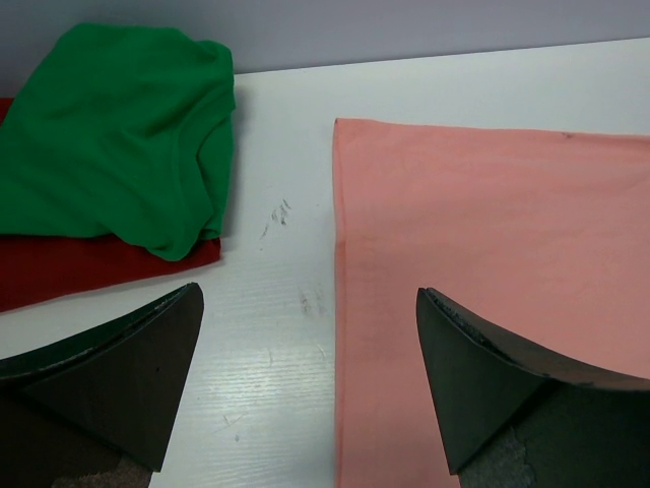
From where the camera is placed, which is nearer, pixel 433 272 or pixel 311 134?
pixel 433 272

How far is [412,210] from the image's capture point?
362mm

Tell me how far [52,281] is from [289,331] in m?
0.192

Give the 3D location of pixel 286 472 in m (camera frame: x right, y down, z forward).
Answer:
(-0.026, 0.161, 0.282)

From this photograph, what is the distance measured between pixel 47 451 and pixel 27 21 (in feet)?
1.379

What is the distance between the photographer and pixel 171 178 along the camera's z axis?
0.299 metres

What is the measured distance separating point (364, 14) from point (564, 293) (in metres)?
0.314

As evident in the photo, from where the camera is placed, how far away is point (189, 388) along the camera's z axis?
0.997 feet

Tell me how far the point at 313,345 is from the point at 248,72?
0.300 m

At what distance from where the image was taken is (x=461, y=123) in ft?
1.313

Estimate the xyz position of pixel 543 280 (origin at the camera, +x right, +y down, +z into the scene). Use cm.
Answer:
(18.7, 2.8, 33.5)

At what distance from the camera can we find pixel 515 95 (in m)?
0.414

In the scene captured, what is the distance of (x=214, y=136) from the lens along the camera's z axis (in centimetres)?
34.8

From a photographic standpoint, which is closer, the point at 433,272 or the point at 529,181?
the point at 433,272

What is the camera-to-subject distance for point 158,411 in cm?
11.2

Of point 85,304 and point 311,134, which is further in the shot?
point 311,134

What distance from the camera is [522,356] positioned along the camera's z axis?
82 millimetres

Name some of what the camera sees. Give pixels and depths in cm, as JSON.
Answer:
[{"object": "red t-shirt", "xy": [61, 269], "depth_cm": 30.9}, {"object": "salmon-pink shirt", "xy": [488, 224], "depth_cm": 35.7}, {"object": "green t-shirt", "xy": [122, 132], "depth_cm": 30.7}]
